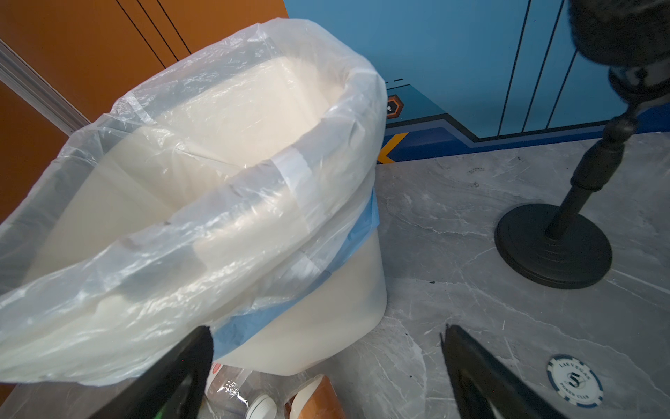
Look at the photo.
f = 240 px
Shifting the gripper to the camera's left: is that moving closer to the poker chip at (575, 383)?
no
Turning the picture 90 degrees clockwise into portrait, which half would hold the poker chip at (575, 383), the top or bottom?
bottom
